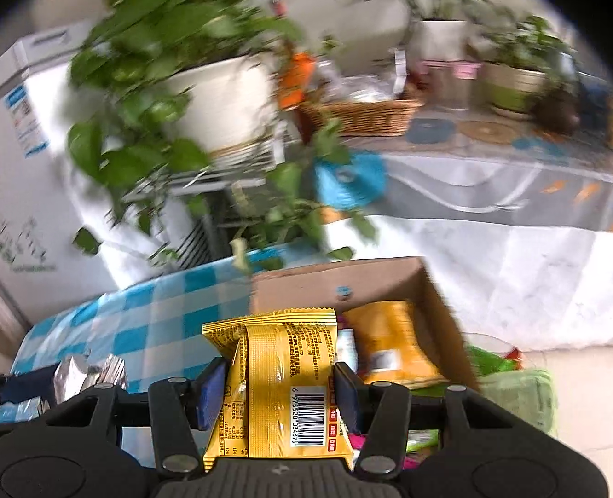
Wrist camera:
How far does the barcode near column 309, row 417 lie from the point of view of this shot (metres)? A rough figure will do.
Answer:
Looking through the camera, the barcode near column 309, row 417 is about 0.11 metres away.
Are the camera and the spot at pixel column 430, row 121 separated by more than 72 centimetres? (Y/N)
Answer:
N
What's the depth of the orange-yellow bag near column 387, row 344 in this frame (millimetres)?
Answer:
The orange-yellow bag near column 387, row 344 sits 287 millimetres from the camera.
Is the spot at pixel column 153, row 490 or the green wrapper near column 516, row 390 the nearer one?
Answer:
Out of the spot at pixel column 153, row 490 and the green wrapper near column 516, row 390, closest to the camera is the spot at pixel column 153, row 490.
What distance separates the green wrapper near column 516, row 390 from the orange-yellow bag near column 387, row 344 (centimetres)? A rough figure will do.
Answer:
The distance separating the green wrapper near column 516, row 390 and the orange-yellow bag near column 387, row 344 is roughly 30 centimetres.
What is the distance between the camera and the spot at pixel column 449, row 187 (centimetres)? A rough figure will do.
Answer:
Seen from the camera, the spot at pixel column 449, row 187 lies at a depth of 46 centimetres.
